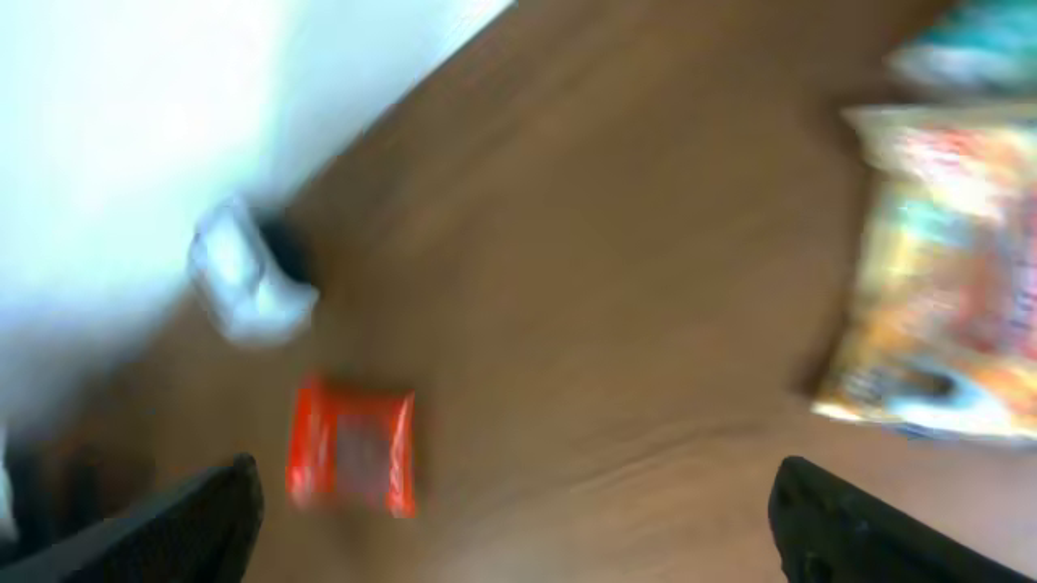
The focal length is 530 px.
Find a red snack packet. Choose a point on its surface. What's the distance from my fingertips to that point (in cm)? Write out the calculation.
Where the fingertips would meet: pixel (512, 482), depth ≈ 9.5 cm
Red snack packet: pixel (350, 452), depth ≈ 55.0 cm
Forward = object depth - fingertip depth = 55.0 - 9.5 = 45.5 cm
Right of the fingertips ≈ -17.1 cm
Down from the fingertips ≈ 13.6 cm
Straight-line distance = √(forward² + right² + down²) = √(45.5² + (-17.1)² + 13.6²) = 50.5 cm
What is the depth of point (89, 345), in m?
0.713
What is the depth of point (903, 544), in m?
0.064
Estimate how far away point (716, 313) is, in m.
0.386
